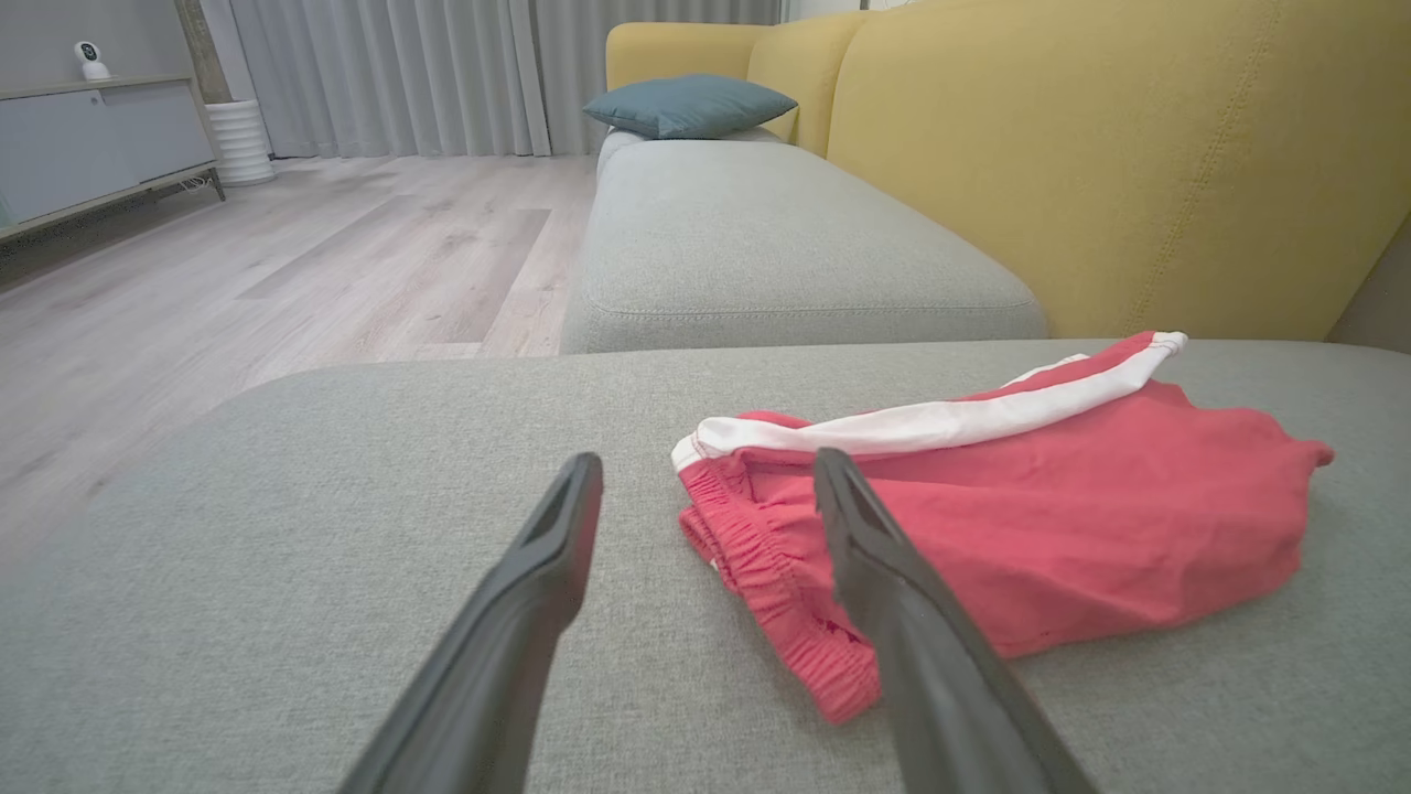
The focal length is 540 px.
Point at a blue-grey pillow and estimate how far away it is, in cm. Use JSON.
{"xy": [698, 106], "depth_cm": 146.3}
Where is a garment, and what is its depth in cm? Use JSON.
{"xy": [1099, 503], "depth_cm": 20.2}
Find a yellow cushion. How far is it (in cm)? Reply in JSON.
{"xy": [796, 58], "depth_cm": 164.9}
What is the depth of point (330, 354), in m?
1.136
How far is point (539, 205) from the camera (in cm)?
224.4
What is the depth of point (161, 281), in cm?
146.9
